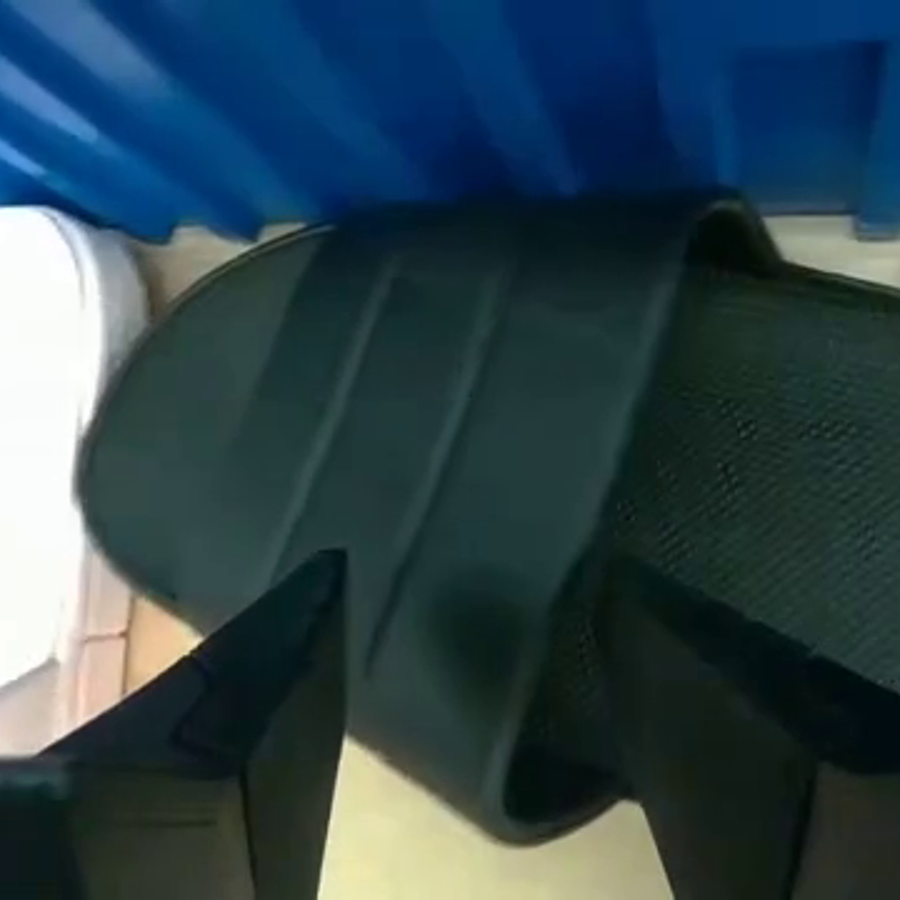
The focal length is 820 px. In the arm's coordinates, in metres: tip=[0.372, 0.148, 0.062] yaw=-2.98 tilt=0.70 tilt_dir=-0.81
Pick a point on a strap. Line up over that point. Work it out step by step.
Strap: pixel (491, 476)
Where the gripper would land: (511, 583)
Offset right in the picture ≈ -0.004 m
Offset up in the picture ≈ 0.016 m
Picture right, in the arm's axes = (cos(yaw), sin(yaw)) = (cos(-2.98), sin(-2.98)) = (-0.987, -0.161)
Picture up, in the arm's axes = (-sin(yaw), cos(yaw)) = (0.161, -0.987)
Move = offset right * picture right + offset up * picture up = -0.004 * (-0.987, -0.161) + 0.016 * (0.161, -0.987) = (0.007, -0.015) m
New position = tip + move = (0.372, 0.148) + (0.007, -0.015) = (0.379, 0.133) m
Distance to move = sqrt(0.007^2 + (-0.015)^2) = 0.017 m
Lined up before the move (within 0.02 m)? 0.017 < 0.02, so yes
